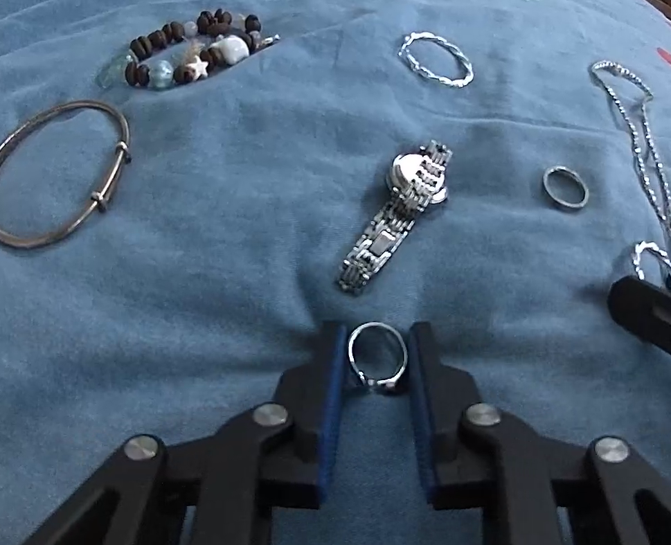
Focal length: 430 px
the surface at (620,302) to the watch at (401,215) dist: 0.082 meters
more remote of the surface at (455,244) and the surface at (140,372): the surface at (455,244)
the surface at (620,302) camera distance: 0.120 meters
the watch at (401,215) depth: 0.135 meters
the surface at (519,275) ↔ the surface at (210,203) distance: 0.100 meters
real distance the surface at (455,244) to the surface at (140,372): 0.100 meters
